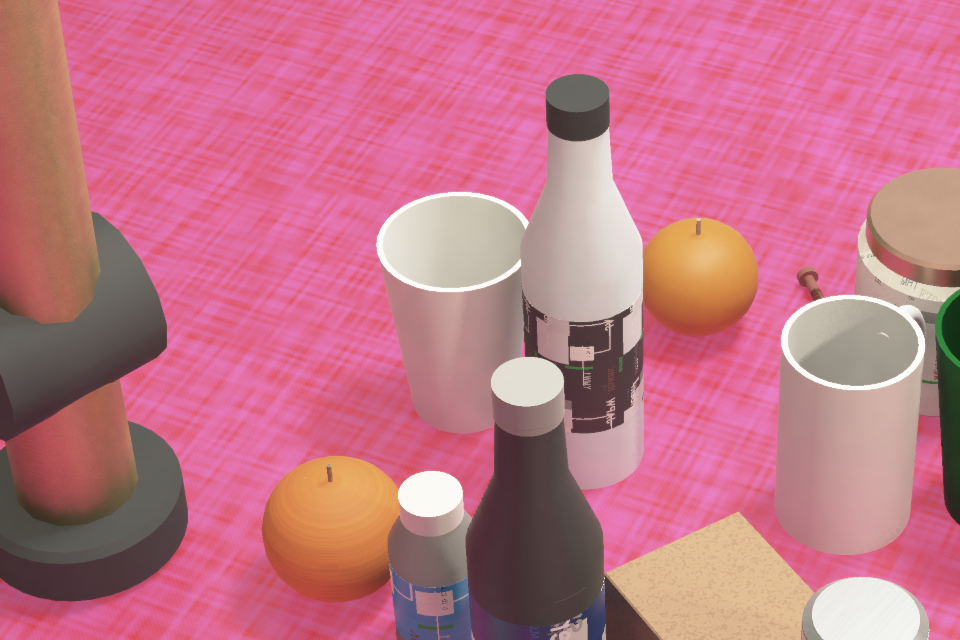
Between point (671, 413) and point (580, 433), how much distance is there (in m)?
0.08

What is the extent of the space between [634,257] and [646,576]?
0.548 feet

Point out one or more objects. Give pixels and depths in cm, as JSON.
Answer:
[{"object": "mug", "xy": [848, 428], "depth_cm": 125.7}, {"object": "cup", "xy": [454, 320], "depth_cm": 132.7}]

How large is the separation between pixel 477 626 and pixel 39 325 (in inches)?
9.78

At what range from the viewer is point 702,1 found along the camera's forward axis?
168.2 cm

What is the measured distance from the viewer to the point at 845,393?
1.24 m

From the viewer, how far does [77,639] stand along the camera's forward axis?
1.29 meters

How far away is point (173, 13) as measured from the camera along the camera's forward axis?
169.8cm

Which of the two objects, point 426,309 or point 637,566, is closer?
point 637,566

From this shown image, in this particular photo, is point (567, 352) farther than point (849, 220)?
No

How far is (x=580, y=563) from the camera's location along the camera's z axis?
3.681ft

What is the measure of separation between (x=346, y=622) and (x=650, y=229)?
0.34 metres

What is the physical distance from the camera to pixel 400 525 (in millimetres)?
1228

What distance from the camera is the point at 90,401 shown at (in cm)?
125.9

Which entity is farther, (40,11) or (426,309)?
(426,309)

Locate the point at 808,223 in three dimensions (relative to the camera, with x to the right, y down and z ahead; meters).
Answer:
(0.188, -0.055, 1.510)

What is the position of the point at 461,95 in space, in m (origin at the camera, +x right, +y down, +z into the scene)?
(-0.011, -0.138, 1.618)

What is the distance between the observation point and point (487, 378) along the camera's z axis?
1365 mm
